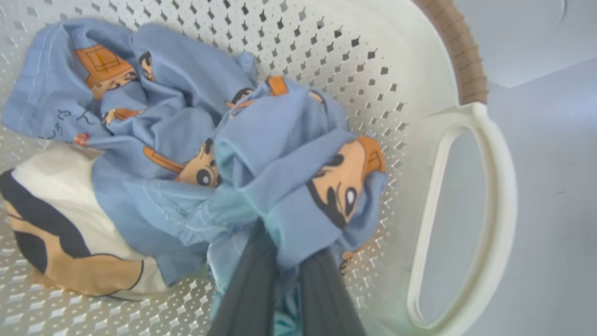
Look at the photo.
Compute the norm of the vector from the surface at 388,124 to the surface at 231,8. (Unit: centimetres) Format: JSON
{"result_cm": 12.2}

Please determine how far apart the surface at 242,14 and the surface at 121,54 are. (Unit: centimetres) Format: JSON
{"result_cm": 9.2}

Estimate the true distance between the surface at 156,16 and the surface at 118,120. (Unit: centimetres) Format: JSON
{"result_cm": 7.4}

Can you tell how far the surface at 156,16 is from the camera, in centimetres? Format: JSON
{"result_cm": 16.5}

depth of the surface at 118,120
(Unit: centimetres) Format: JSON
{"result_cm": 16.1}

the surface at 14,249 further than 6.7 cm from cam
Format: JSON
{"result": true}

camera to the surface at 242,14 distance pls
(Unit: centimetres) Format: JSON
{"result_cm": 16.0}

